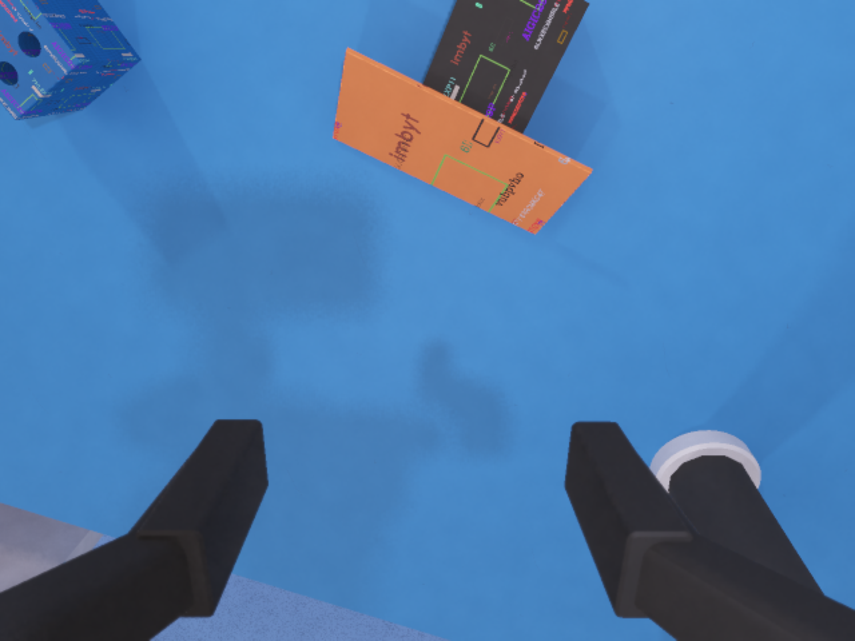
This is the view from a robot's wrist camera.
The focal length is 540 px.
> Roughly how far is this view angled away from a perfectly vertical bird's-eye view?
28 deg
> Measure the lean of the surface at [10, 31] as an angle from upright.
90 deg
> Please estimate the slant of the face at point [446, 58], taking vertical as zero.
90 deg
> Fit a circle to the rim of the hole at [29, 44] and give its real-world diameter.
0.014 m
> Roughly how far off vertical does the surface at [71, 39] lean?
1 deg
